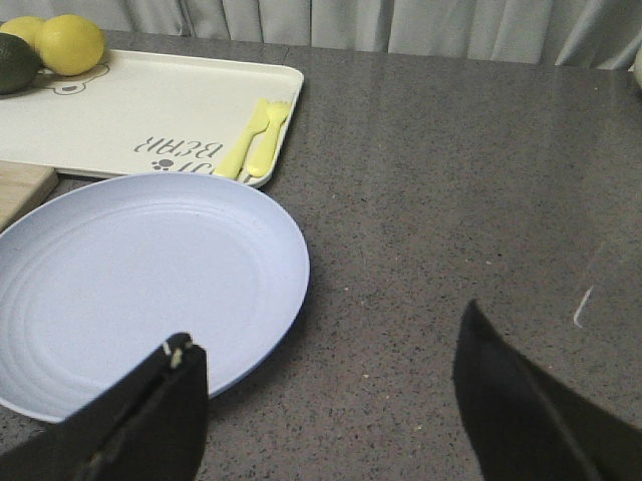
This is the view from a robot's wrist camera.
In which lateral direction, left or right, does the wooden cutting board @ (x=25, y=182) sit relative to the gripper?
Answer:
Left, I think.
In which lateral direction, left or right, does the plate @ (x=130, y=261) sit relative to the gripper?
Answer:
Left, I think.
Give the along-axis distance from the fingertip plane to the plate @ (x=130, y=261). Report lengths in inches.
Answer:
9.9 in more.
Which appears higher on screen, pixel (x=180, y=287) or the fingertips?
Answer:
In the image, pixel (x=180, y=287) appears higher than the fingertips.
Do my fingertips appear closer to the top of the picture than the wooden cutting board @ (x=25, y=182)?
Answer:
No.
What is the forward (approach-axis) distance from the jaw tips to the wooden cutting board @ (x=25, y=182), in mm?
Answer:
318 mm forward.
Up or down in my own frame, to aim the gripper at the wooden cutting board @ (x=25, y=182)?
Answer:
It's down in the gripper's frame.
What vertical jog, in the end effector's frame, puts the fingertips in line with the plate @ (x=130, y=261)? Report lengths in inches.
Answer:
Move 3.4 in down.
